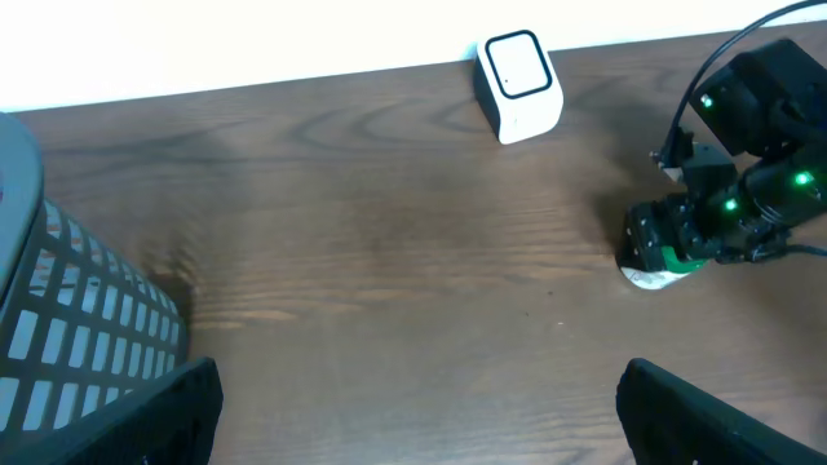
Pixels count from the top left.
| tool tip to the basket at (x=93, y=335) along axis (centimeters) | 15.6 |
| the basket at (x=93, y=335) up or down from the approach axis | down |
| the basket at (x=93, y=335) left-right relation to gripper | left |
